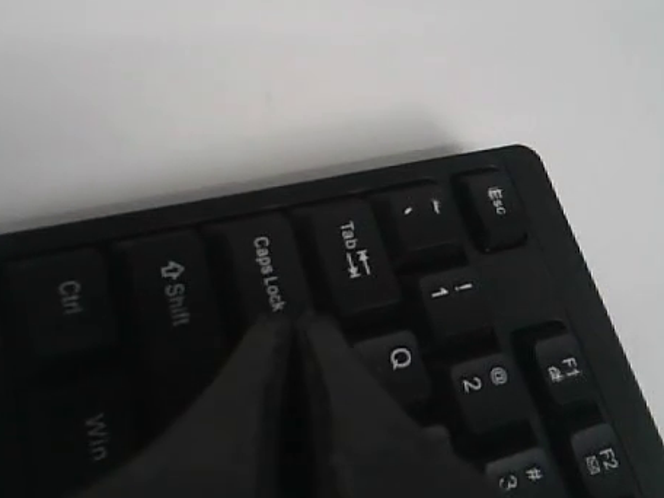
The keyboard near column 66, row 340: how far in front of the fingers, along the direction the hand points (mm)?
12 mm
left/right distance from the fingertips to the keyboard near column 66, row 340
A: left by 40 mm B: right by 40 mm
A
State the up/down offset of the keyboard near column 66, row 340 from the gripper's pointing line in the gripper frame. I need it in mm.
up by 5 mm
